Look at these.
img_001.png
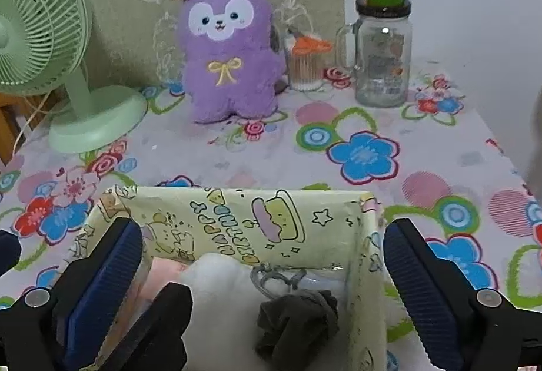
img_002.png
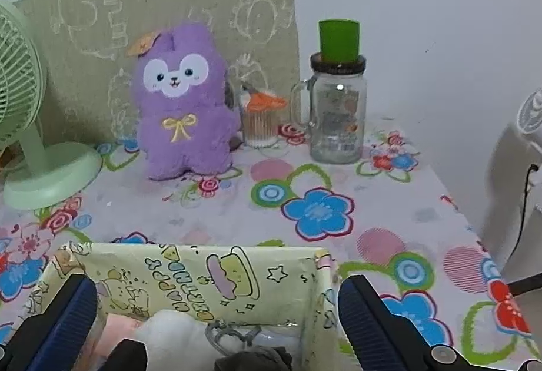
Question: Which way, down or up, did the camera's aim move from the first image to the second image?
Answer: Up.

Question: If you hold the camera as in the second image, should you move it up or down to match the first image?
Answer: Down.

